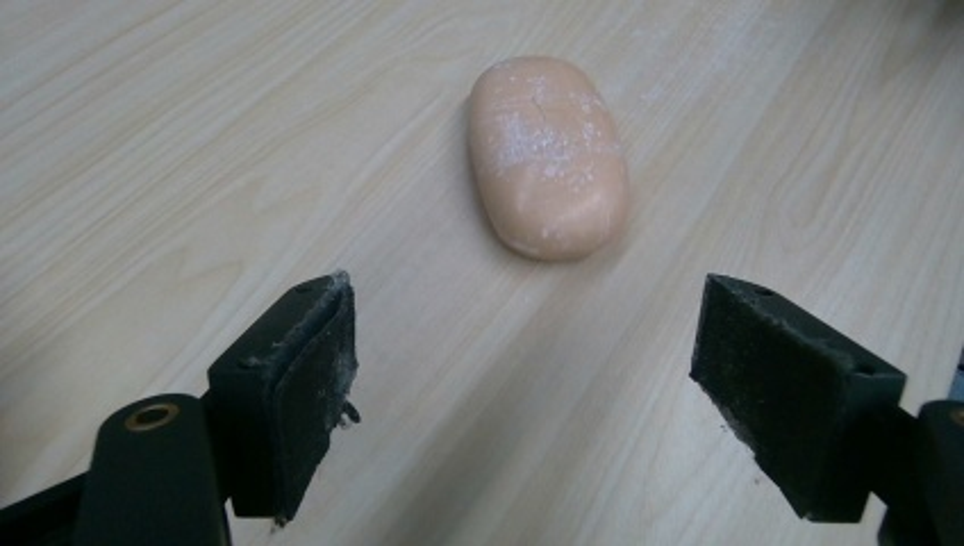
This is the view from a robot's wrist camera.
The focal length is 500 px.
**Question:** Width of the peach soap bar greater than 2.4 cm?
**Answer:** Yes

